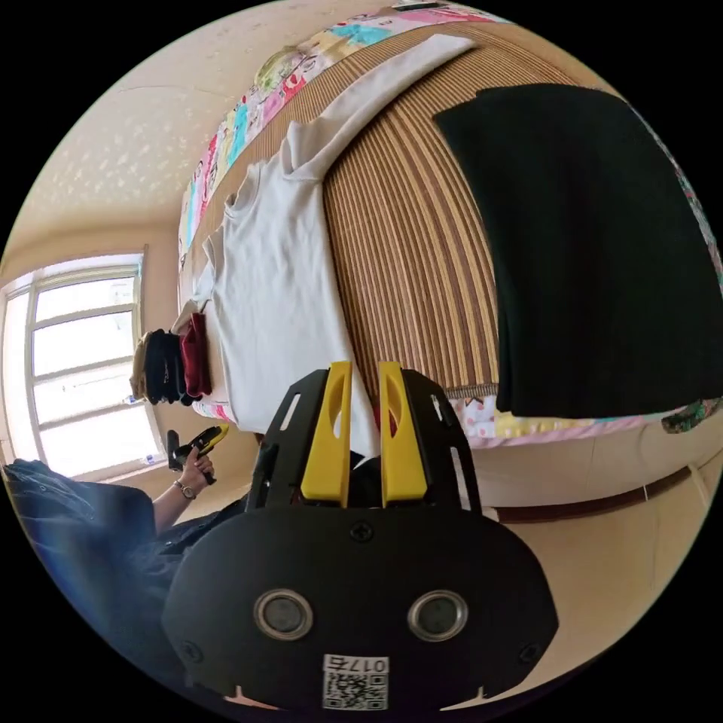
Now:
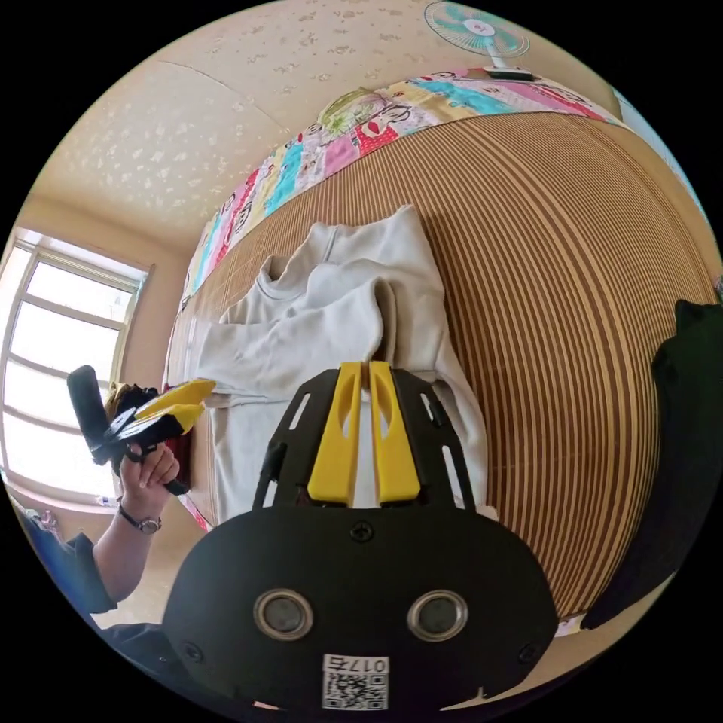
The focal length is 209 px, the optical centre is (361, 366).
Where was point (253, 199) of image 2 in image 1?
[217, 160]
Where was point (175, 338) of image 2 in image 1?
[182, 290]
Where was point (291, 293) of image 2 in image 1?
[248, 208]
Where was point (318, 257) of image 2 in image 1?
[258, 182]
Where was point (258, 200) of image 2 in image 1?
[221, 159]
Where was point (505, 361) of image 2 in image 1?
[337, 188]
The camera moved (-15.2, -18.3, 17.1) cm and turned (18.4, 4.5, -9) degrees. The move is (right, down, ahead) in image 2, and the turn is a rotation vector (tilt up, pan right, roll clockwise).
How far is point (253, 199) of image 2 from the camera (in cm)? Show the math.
In image 1: (217, 160)
Lens distortion: too large to triangulate
Depth ≈ 64.4 cm
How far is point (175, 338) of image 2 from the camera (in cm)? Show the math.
In image 1: (182, 290)
Lens distortion: too large to triangulate
Depth ≈ 83.4 cm
